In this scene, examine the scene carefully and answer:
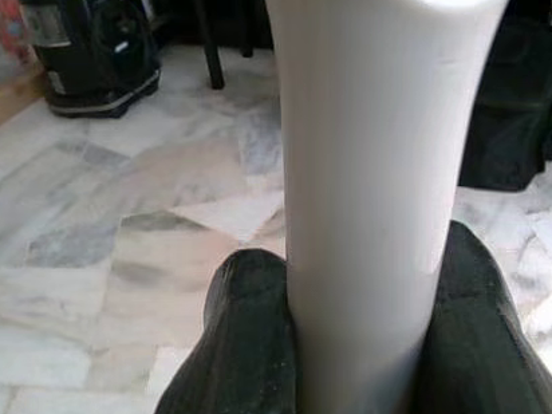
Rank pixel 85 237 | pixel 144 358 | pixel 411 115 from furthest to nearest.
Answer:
pixel 85 237, pixel 144 358, pixel 411 115

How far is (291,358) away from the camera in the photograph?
6.7 centimetres

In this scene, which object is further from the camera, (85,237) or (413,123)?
(85,237)

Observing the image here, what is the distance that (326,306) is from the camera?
67 mm

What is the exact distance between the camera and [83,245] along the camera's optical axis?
1.230 meters

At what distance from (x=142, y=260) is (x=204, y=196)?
236mm

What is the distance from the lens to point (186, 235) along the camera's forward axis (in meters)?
1.221

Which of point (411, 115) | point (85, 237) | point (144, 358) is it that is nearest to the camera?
point (411, 115)

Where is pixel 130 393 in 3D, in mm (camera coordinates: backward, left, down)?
(-915, 246, 317)

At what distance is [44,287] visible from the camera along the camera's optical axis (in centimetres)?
113.9

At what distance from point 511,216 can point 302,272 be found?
3.926 ft

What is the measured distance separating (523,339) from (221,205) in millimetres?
1235

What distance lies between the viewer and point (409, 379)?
0.240ft

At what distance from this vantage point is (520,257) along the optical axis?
3.456 ft

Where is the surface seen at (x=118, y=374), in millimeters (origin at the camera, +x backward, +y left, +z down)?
(-947, 275, 294)

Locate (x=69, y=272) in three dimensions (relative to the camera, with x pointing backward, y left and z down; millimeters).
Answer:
(-1168, 437, 141)

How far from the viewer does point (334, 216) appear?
0.201 feet

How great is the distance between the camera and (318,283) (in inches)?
2.61

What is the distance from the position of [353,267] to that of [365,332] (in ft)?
0.033

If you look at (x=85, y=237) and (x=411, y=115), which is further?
(x=85, y=237)

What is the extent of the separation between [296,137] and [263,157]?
1375mm

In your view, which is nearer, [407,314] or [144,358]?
[407,314]
